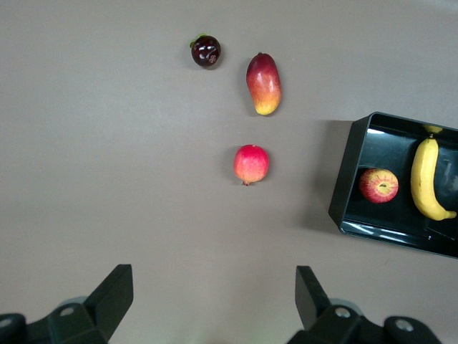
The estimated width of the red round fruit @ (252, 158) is 7 cm.
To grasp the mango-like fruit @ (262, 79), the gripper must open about 6 cm.
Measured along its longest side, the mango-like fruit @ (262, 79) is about 12 cm.
